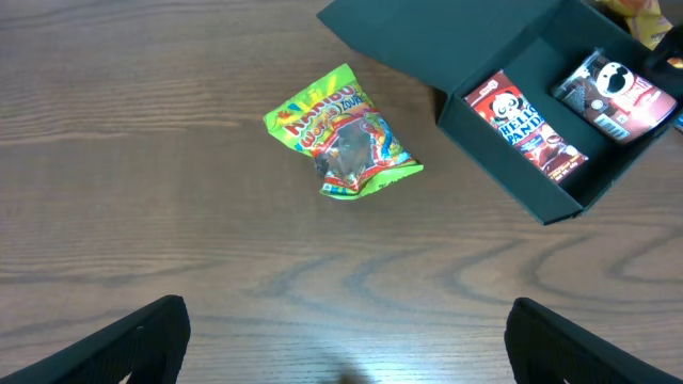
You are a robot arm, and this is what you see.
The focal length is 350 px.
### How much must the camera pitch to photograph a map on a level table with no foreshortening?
~14 deg.

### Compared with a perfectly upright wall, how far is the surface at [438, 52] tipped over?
~44 deg.

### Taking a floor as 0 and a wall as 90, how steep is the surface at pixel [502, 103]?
~5 deg.

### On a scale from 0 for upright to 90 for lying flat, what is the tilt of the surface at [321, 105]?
~73 deg.

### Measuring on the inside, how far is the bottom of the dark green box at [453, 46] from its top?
~3.1 inches.

